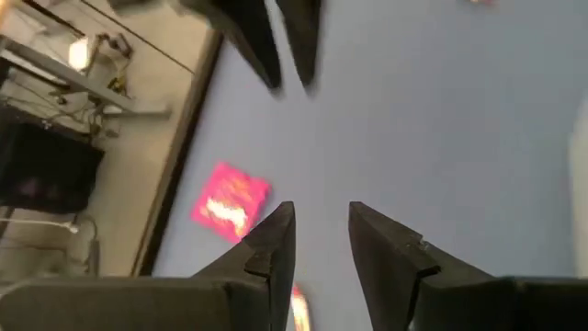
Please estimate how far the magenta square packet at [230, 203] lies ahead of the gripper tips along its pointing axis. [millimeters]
201

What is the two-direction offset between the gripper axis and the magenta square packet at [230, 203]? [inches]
left: 3.3; down: 3.7

